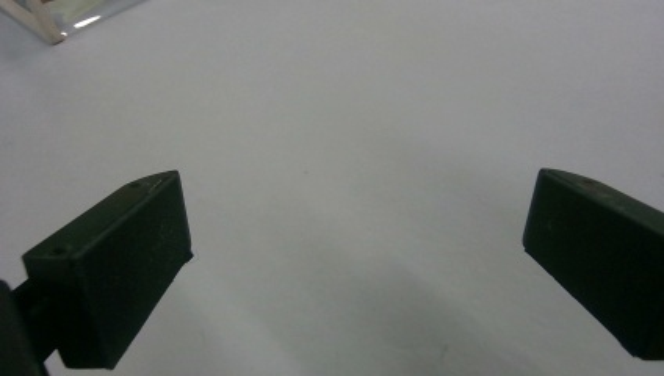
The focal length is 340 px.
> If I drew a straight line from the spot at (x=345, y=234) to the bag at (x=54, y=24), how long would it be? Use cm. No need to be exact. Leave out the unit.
29
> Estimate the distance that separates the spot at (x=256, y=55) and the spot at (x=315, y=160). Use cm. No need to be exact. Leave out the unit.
11
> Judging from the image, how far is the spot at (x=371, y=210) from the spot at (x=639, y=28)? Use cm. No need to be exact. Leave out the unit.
23
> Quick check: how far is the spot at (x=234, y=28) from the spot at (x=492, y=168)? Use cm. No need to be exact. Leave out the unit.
22
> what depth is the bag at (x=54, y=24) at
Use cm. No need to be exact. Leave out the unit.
27
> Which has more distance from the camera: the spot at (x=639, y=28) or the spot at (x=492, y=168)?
spot at (x=639, y=28)
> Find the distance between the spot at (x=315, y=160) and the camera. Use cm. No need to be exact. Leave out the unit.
18
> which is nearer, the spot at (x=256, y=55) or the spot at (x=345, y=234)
spot at (x=345, y=234)
